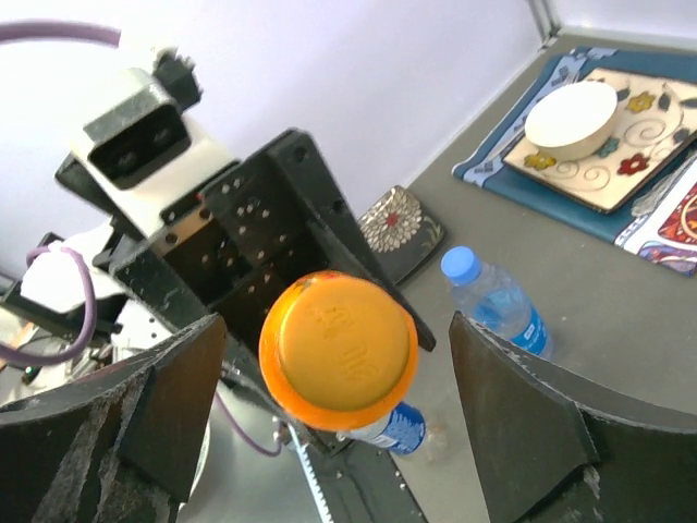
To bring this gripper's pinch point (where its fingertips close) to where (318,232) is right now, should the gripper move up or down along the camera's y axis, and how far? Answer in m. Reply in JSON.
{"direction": "up", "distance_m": 0.037}

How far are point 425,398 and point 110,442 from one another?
0.549 meters

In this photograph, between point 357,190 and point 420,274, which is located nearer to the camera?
point 420,274

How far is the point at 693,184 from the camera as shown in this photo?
1.672 ft

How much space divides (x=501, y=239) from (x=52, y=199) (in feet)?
2.295

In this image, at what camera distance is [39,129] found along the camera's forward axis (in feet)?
2.018

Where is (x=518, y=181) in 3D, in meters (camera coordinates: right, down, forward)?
(0.266, -0.130, 0.663)

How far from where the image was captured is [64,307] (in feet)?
1.450

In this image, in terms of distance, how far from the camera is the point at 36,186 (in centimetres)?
64.9

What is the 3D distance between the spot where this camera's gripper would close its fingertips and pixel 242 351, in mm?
64

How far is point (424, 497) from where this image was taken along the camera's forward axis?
517 millimetres

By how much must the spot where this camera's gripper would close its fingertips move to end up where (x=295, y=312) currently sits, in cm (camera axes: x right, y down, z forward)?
(-1.2, -0.6, -1.8)

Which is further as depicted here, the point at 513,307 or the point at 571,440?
the point at 513,307

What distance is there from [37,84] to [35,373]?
1019mm

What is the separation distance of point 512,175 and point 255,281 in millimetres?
570

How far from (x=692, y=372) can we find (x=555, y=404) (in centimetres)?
47.0

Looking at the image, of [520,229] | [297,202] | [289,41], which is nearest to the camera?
[297,202]

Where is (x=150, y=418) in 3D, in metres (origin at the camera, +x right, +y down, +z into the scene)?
(-0.042, 0.033, 0.090)

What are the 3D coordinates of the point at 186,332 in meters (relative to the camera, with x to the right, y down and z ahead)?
(-0.046, 0.019, 0.121)

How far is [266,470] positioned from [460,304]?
0.453 meters

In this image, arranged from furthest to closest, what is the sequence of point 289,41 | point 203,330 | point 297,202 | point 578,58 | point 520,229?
1. point 578,58
2. point 289,41
3. point 520,229
4. point 297,202
5. point 203,330

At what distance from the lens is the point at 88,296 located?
381mm

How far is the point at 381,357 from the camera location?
13.3 centimetres

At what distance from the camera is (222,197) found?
204 millimetres

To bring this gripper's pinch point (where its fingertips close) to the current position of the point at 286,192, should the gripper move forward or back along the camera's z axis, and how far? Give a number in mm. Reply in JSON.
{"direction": "forward", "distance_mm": 71}

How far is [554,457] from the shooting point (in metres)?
0.076

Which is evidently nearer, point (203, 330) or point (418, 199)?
point (203, 330)
